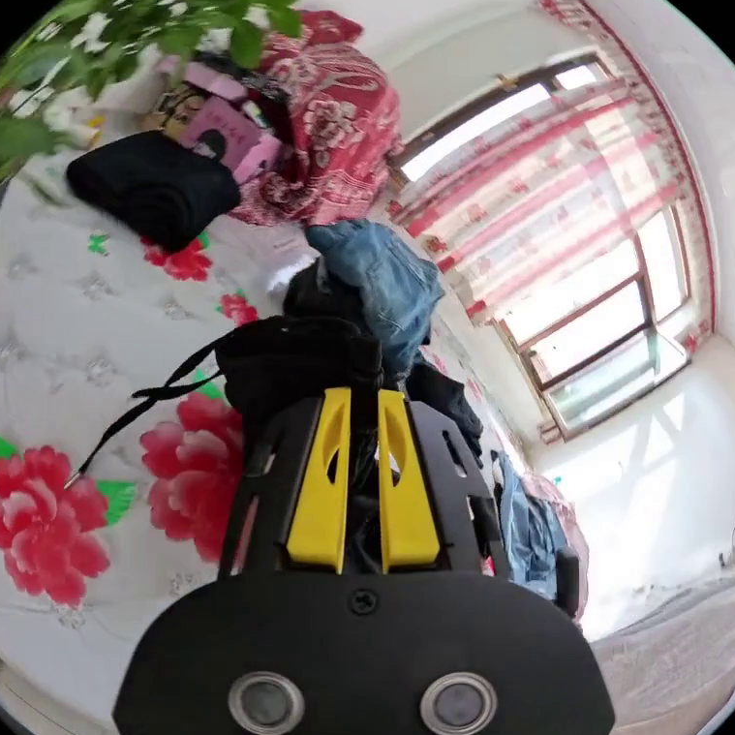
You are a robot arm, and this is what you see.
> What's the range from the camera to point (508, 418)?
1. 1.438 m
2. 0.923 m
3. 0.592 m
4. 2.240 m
4
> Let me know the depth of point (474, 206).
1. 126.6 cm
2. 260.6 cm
1
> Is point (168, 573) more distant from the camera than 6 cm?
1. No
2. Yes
2
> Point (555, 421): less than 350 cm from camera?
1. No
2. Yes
2
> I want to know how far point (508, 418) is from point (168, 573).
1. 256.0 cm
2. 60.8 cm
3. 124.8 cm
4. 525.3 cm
1
